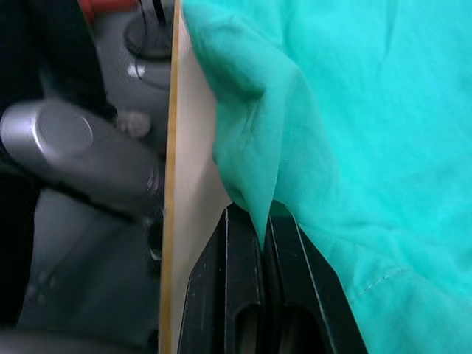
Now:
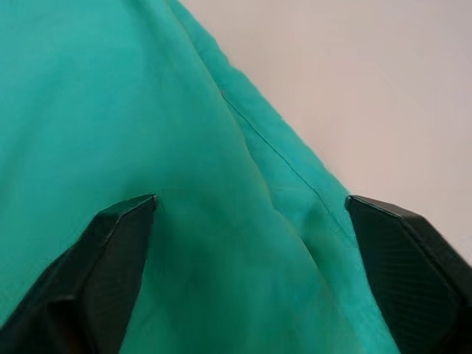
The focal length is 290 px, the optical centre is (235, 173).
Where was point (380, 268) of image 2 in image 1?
on the gripper
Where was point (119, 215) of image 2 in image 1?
on the gripper
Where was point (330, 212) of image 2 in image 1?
out of view
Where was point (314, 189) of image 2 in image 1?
out of view
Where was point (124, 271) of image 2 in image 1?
on the gripper
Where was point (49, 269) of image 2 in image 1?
on the gripper
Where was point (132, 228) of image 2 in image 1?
on the gripper
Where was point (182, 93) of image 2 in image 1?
out of view
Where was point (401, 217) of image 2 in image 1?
on the gripper
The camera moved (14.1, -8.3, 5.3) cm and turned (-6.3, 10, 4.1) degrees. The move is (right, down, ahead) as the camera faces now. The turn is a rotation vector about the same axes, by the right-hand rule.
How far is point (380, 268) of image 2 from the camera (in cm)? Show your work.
Match in image 1: it moves with the camera, so can't triangulate
Estimated depth ≈ 8.0 cm
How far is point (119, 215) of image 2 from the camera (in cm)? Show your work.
Match in image 1: it moves with the camera, so can't triangulate
Estimated depth ≈ 7.2 cm
